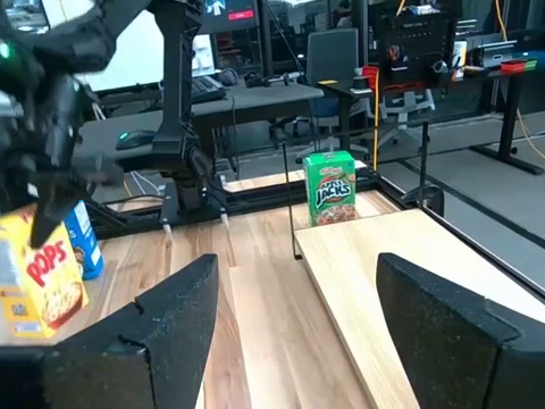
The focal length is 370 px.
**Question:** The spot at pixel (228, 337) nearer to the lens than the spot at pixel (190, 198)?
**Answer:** Yes

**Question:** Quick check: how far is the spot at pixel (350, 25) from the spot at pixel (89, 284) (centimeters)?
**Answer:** 360.4 centimeters

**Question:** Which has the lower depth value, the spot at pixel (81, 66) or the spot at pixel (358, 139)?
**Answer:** The spot at pixel (81, 66)

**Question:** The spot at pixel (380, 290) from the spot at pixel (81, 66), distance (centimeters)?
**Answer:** 45.7 centimeters

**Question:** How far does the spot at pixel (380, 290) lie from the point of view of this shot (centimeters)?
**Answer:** 10.4 centimeters

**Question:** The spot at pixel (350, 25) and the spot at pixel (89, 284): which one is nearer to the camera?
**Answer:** The spot at pixel (89, 284)

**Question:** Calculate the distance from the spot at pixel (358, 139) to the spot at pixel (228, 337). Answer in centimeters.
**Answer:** 330.4 centimeters

